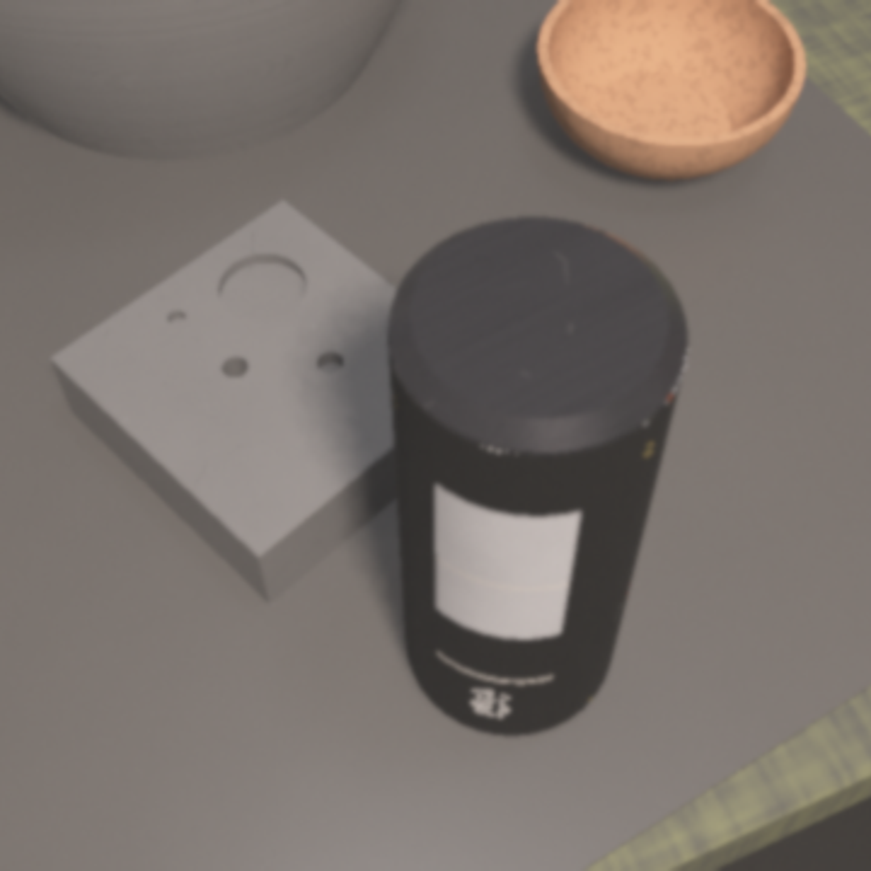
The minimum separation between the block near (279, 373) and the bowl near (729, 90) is 8.3 cm.
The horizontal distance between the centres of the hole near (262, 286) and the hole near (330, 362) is 3.4 cm.
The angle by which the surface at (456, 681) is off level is 90 deg.
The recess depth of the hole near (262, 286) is 0.4 cm.
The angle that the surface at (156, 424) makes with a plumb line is 90 deg.
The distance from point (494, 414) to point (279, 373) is 14.9 cm.
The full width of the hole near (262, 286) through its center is 2.5 cm.
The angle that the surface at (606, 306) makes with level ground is 0 deg.
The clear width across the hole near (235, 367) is 0.7 cm.
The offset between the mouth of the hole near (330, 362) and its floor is 0.5 cm.
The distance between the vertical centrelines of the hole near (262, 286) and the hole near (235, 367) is 2.9 cm.
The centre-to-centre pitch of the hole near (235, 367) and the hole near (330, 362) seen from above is 2.6 cm.
